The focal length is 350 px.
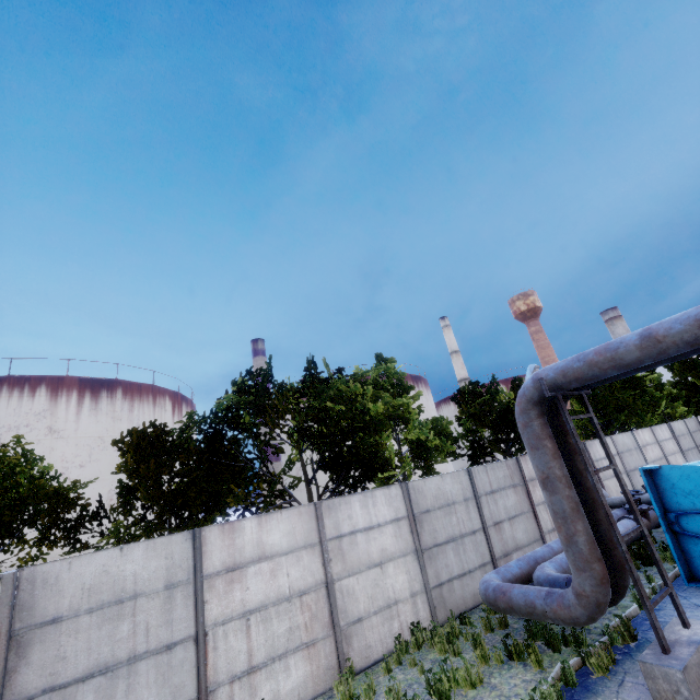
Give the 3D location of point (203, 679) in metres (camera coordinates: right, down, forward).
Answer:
(-2.74, 6.18, 6.56)

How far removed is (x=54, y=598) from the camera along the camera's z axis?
19.8 feet

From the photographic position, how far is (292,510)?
8.70 m

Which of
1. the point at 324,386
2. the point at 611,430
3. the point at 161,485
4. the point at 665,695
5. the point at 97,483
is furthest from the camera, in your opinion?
the point at 97,483

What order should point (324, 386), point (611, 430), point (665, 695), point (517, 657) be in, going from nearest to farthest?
point (665, 695), point (517, 657), point (324, 386), point (611, 430)

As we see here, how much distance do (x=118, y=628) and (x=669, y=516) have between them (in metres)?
12.7

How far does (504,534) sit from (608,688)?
611 centimetres

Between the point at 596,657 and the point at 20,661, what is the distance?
9.70 m

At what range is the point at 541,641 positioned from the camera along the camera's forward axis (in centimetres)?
768

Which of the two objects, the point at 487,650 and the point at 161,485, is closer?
the point at 487,650

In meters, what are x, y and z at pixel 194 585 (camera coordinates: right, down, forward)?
(-3.16, 4.78, 7.10)

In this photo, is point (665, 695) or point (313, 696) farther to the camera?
point (313, 696)

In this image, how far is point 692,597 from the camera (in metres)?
8.18

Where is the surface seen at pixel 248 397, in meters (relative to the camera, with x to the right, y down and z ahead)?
(-3.88, 1.82, 13.42)

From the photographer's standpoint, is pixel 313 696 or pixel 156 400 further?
pixel 156 400

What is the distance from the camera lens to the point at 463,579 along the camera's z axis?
10.3m

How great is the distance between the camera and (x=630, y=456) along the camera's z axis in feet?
61.8

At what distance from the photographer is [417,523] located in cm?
1023

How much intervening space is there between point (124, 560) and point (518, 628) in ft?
29.6

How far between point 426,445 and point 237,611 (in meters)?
12.5

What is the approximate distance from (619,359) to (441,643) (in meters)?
7.38

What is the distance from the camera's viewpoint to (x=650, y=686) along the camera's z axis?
5.30m

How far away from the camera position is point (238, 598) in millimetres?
7391
